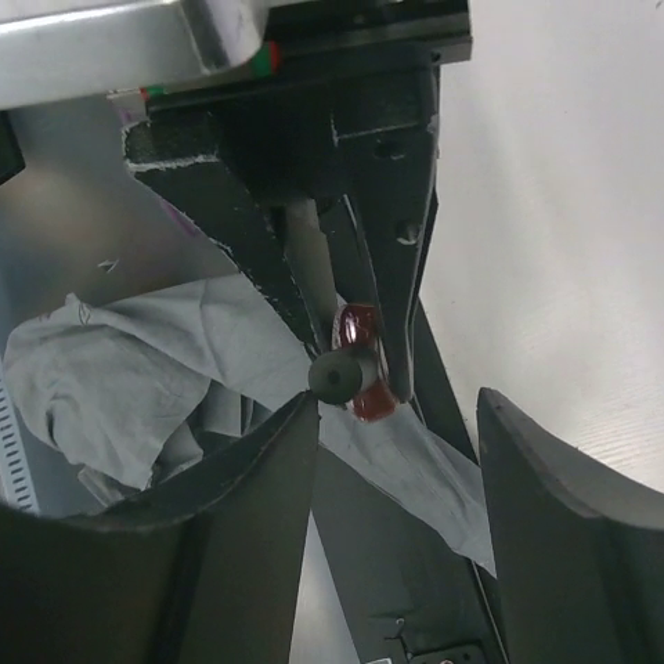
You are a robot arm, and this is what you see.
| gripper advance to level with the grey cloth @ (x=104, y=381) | 18.3 cm. |
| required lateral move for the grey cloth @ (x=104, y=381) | Left. |
